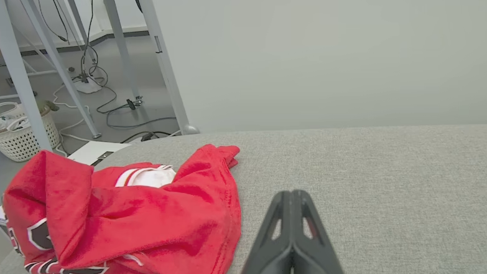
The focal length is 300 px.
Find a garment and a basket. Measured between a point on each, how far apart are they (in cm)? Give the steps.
Garment: at (126, 246), depth ≈ 21.5 cm
Basket: at (15, 142), depth ≈ 114.1 cm
Gap across the image ≈ 94.5 cm
Depth gap = 114.1 − 21.5 = 92.6 cm
Total distance = √(gap across the image² + depth gap²) = √(94.5² + 92.6²) = 132.3 cm
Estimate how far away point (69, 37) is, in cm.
227.3
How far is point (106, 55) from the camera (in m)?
2.343
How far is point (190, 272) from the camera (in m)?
0.227
